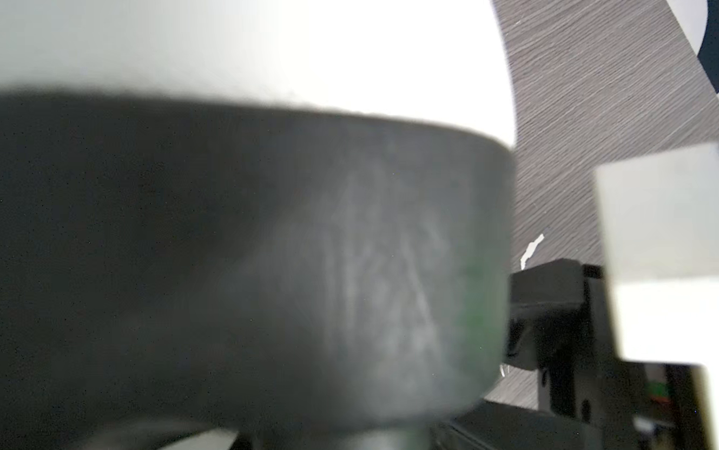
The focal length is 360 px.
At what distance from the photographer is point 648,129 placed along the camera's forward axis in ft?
1.162

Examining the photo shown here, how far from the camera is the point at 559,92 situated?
0.328 meters

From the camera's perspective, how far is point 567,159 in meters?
0.319

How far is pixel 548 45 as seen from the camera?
1.095 ft

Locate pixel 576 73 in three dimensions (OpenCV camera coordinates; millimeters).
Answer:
(190, -124, 338)

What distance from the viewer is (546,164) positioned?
31.2 centimetres

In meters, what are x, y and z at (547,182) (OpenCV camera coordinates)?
(0.153, -0.032, 0.309)

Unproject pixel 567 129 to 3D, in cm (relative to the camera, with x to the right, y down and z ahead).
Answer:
(17.6, -7.6, 32.4)

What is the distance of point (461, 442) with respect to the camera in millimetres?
133

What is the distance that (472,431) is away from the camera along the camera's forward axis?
129 mm

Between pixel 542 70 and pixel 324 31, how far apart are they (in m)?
0.341

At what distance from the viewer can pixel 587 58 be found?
1.132 feet

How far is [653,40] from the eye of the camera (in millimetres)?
376

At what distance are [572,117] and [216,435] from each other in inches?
13.91

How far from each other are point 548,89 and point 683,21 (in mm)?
240
